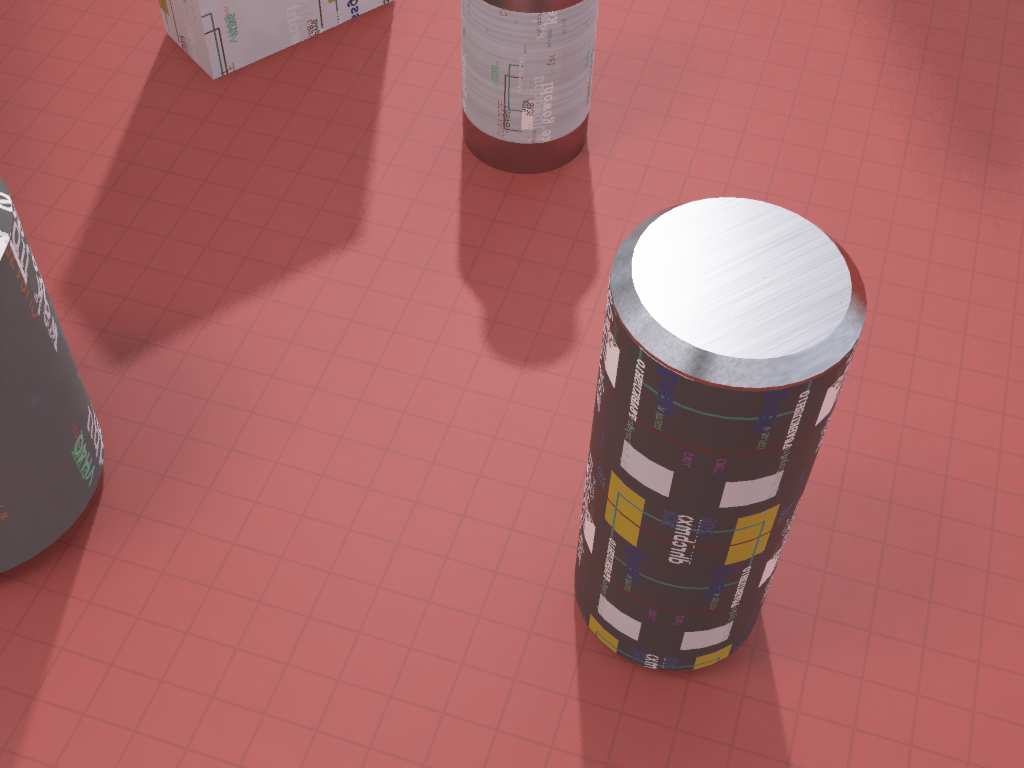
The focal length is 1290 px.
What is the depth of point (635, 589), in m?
0.32
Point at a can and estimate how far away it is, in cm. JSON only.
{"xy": [707, 422], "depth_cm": 26.1}
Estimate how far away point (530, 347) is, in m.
0.42
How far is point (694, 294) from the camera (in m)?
0.26
